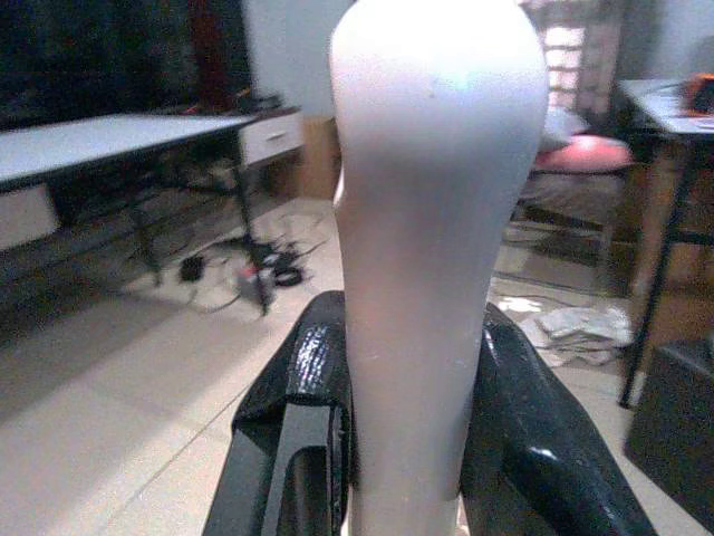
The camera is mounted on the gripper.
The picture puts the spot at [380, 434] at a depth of 0.069 m.
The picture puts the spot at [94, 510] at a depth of 0.948 m.
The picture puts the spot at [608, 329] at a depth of 1.279 m.
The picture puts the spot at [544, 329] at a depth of 1.381 m.
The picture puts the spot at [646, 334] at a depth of 1.063 m.
